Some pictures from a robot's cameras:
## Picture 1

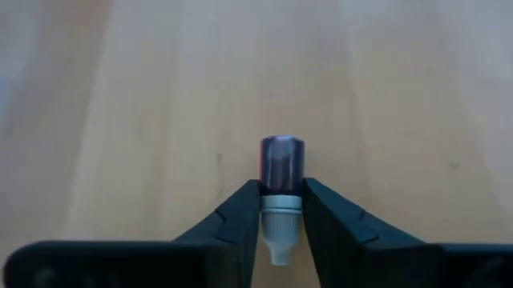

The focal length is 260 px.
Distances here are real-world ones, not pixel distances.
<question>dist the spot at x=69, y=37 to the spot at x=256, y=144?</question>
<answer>Roughly 14.4 cm in a straight line.</answer>
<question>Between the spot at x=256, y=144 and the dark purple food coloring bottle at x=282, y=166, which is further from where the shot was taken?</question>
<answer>The spot at x=256, y=144 is deeper.</answer>
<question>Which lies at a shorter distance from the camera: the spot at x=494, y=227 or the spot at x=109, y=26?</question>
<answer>The spot at x=494, y=227, by the look of it.</answer>
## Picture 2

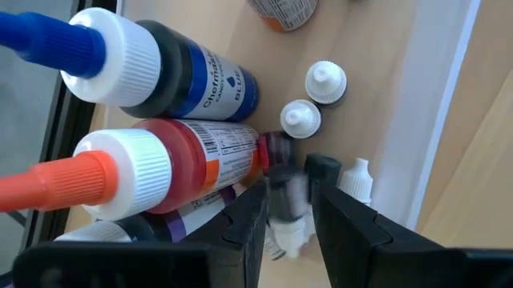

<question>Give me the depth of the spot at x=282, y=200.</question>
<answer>Close to 12.2 cm.</answer>
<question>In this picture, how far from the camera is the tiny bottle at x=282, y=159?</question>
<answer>Close to 13.6 cm.</answer>
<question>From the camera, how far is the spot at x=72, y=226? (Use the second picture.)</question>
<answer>I'd estimate 22.2 cm.</answer>
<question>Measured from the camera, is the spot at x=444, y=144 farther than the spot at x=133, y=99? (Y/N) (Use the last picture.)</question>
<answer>Y.</answer>
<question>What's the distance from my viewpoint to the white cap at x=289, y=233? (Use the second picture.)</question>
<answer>12.7 cm, roughly.</answer>
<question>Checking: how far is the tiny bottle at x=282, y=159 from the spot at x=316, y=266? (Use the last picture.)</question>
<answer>7.1 cm</answer>
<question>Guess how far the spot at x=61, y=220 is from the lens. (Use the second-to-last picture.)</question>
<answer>That's 12.4 cm.</answer>
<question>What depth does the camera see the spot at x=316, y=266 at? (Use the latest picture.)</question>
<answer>Close to 15.3 cm.</answer>
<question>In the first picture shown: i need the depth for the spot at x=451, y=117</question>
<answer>It's roughly 11.7 cm from the lens.</answer>
